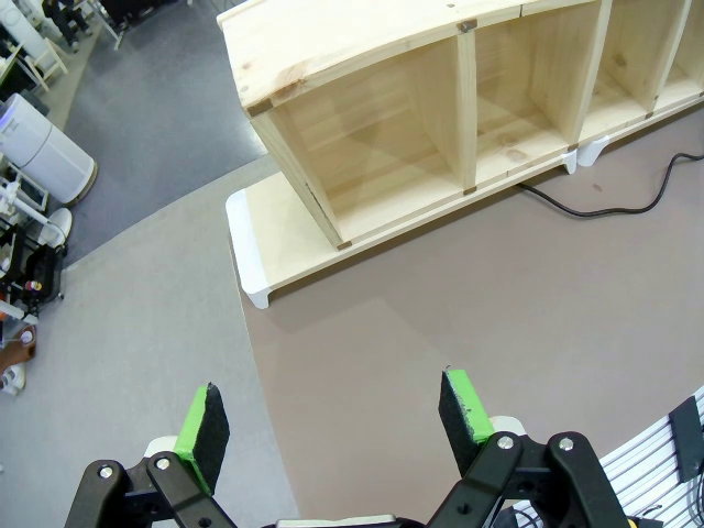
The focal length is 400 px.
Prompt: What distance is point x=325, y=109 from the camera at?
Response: 55.1 cm

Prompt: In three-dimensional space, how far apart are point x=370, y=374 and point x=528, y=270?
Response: 26.7 cm

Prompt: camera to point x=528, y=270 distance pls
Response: 52.9 cm

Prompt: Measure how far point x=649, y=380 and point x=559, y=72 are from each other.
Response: 43.9 cm

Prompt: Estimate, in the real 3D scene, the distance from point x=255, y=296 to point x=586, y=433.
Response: 50.1 cm

